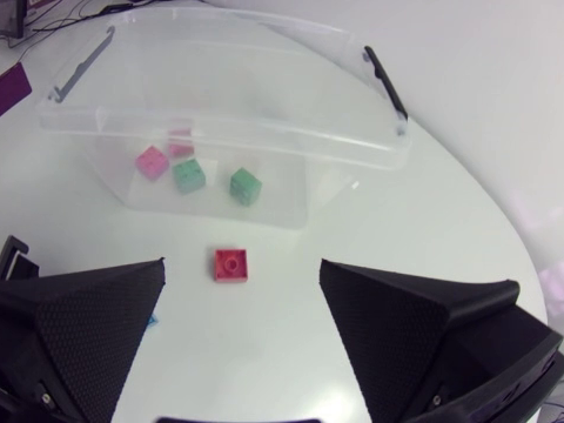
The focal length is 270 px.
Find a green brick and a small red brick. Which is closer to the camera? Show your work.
Green brick: at (246, 186), depth ≈ 23.2 cm
Small red brick: at (229, 264), depth ≈ 26.9 cm
Comparison: 23.2 < 26.9
Closer to the camera: green brick
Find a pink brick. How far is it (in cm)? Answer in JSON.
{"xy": [152, 163], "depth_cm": 21.4}
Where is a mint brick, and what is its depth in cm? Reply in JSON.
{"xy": [189, 176], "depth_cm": 22.8}
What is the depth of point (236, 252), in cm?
27.2
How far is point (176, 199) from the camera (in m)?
0.274
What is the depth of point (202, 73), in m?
0.298
